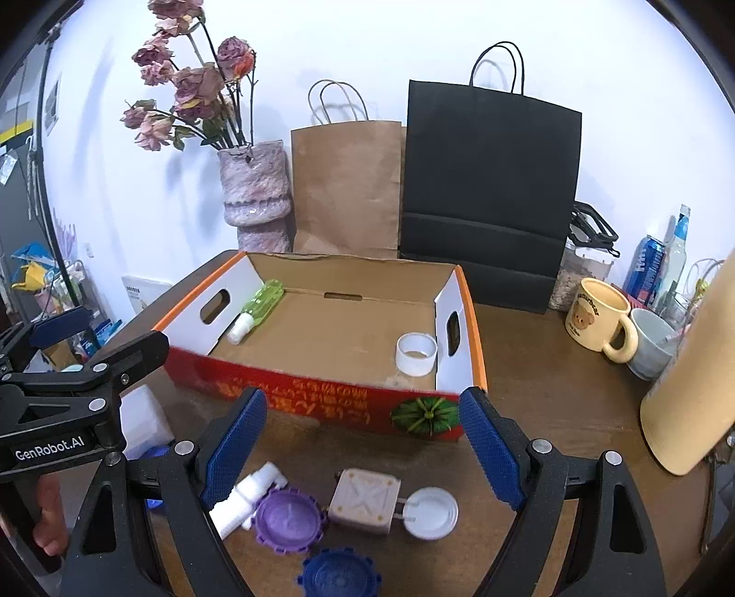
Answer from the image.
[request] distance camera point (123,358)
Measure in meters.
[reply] About 0.089 m.
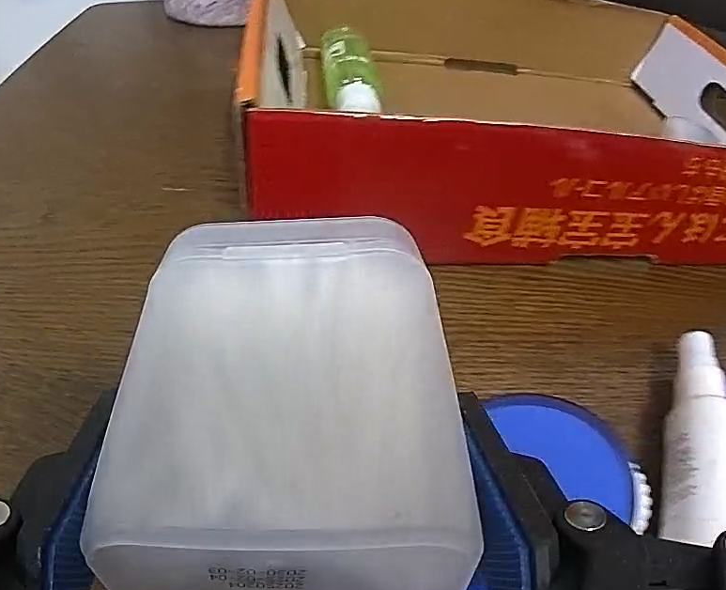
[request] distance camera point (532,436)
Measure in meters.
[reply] About 0.151 m.
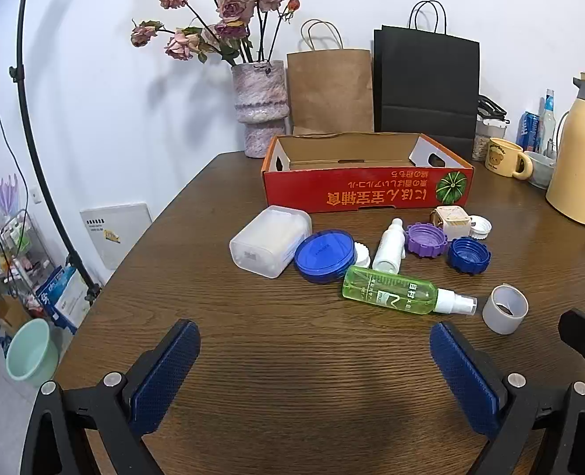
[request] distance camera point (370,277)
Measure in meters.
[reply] About 0.236 m.
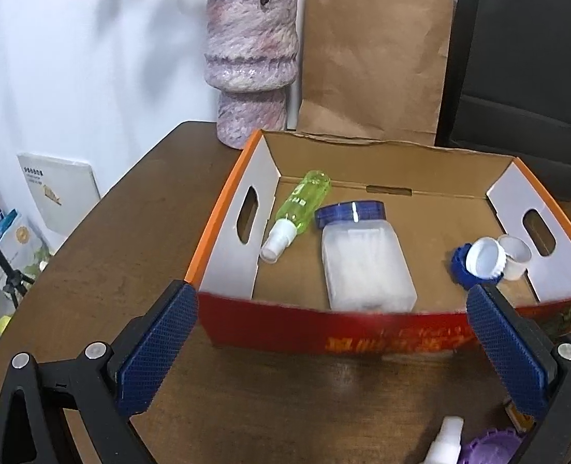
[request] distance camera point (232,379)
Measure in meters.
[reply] About 0.209 m.
